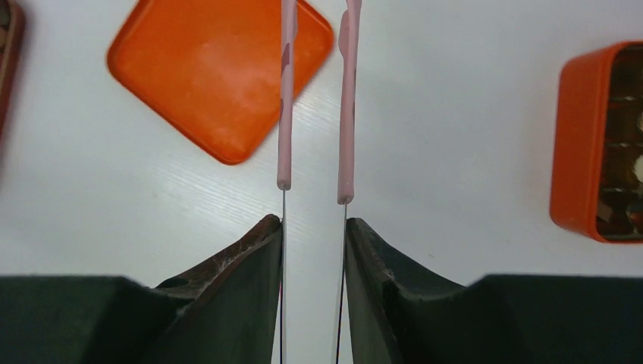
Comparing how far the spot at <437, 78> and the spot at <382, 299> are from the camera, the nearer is the spot at <382, 299>.
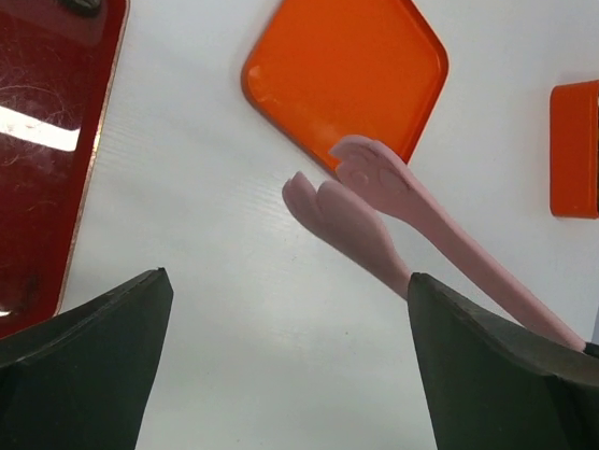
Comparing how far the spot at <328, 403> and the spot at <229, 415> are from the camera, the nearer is the spot at <229, 415>.
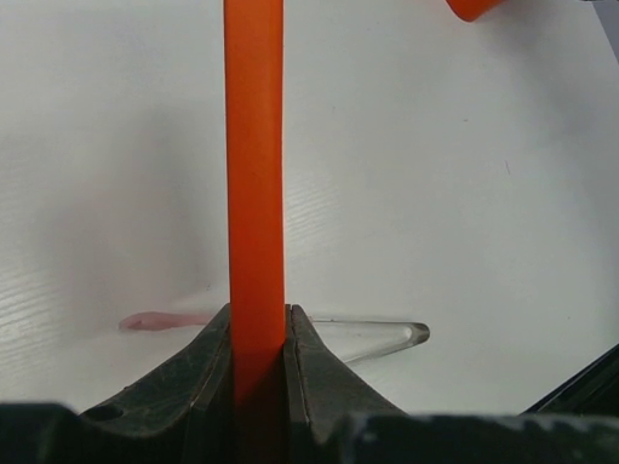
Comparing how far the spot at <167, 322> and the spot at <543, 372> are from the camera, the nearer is the spot at <167, 322>.
